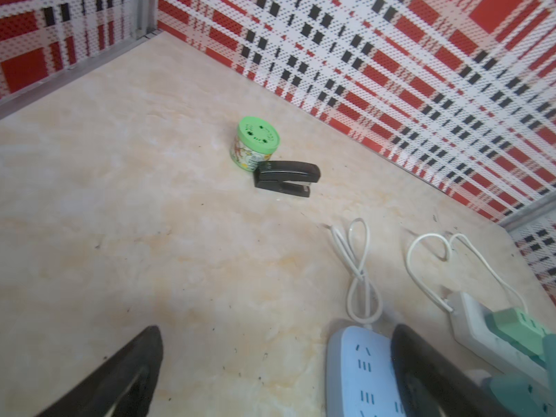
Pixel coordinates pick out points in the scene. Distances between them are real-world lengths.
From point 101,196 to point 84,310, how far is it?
112mm

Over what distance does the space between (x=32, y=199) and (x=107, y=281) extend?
10.6cm

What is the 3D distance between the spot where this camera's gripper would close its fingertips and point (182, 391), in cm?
15.4

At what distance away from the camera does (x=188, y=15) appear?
1.717 feet

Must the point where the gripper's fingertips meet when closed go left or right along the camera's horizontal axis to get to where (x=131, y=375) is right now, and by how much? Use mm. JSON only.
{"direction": "left", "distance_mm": 46}

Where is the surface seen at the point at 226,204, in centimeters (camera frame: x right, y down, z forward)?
(-7.1, -0.5, 32.0)

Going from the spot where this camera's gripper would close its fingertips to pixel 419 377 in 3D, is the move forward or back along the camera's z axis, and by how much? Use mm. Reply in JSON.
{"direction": "back", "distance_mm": 17}

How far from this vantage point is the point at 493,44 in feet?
1.64

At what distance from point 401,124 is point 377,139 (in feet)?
0.23

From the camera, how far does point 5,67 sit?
0.985 feet

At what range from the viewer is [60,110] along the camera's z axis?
0.29m

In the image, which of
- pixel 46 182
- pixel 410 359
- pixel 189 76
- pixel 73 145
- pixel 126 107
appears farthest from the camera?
pixel 189 76

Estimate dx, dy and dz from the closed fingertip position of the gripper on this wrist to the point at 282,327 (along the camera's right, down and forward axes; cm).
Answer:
(0.6, 7.2, 16.5)

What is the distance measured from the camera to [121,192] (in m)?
0.26

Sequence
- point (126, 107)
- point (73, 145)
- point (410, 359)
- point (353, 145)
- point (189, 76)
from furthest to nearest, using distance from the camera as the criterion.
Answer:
point (353, 145)
point (189, 76)
point (126, 107)
point (73, 145)
point (410, 359)

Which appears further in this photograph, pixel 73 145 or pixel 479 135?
pixel 479 135

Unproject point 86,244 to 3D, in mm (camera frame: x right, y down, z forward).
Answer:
(-181, 32, 220)

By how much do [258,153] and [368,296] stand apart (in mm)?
251

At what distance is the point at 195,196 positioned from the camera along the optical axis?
0.30m

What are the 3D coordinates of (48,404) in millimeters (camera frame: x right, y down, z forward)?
(-155, 123, 159)

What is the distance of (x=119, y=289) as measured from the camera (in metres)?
0.21

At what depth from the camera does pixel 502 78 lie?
1.778 ft

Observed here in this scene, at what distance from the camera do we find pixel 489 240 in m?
0.65

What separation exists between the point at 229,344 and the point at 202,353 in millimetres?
26

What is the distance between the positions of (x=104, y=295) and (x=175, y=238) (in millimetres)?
79

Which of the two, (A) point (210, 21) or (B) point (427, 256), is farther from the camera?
(A) point (210, 21)
